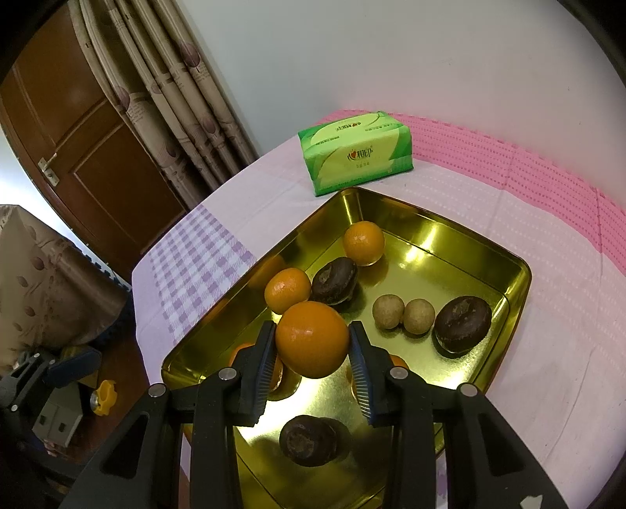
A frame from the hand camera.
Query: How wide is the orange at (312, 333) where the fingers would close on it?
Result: 3.4 centimeters
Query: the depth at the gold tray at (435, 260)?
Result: 19.0 centimeters
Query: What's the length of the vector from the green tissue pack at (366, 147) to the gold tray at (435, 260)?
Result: 15.0 centimeters
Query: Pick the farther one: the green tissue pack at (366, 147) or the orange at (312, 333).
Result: the green tissue pack
